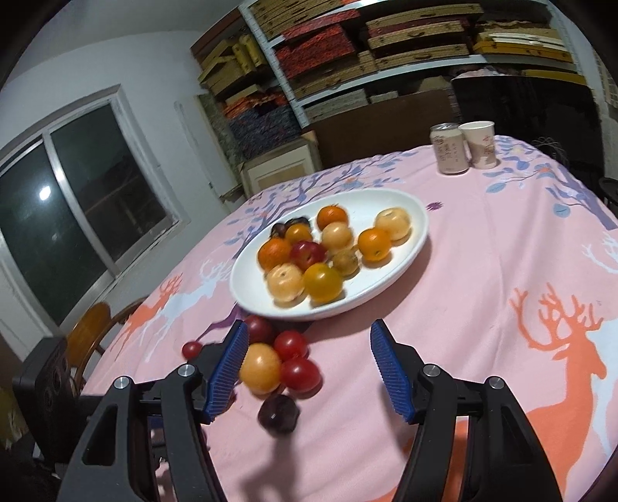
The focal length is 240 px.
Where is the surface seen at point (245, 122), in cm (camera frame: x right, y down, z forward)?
(-49.0, -104.8, 150.7)

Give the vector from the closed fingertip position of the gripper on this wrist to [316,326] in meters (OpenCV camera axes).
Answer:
(0.004, 0.024, 0.093)

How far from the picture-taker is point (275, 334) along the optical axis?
0.212 m

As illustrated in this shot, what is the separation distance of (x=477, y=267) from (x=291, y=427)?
0.211 m

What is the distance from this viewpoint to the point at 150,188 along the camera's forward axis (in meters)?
1.231

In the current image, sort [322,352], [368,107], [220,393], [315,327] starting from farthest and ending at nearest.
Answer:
[368,107] > [315,327] > [322,352] > [220,393]

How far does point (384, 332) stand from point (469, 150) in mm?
431

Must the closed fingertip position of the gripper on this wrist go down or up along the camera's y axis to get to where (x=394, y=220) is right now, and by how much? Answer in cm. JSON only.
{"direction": "up", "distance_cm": 8.3}

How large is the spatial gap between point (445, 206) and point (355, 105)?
3.901ft

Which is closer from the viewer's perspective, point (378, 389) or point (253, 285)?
point (378, 389)

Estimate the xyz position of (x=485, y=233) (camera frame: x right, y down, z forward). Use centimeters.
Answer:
(19.8, -3.4, 21.5)

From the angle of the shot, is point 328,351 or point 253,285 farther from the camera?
point 253,285

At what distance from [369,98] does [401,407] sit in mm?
1457

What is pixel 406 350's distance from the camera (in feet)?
0.295

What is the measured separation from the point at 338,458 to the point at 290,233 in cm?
26.7

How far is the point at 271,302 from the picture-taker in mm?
265

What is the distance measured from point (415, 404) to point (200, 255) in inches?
21.31

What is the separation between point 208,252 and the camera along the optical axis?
1.669 feet

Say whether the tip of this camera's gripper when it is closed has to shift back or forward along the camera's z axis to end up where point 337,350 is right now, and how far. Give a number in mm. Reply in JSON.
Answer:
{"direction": "forward", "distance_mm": 62}

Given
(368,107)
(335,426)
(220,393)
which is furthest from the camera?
(368,107)

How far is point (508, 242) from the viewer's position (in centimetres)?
18.4

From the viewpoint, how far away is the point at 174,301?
0.384m

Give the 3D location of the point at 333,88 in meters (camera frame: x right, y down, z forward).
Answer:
(0.130, -0.999, 1.085)

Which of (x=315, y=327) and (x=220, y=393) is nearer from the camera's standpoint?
(x=220, y=393)

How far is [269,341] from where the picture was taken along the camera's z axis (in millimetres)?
206

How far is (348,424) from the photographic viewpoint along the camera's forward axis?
132 millimetres

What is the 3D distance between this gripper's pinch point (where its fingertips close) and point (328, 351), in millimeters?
76
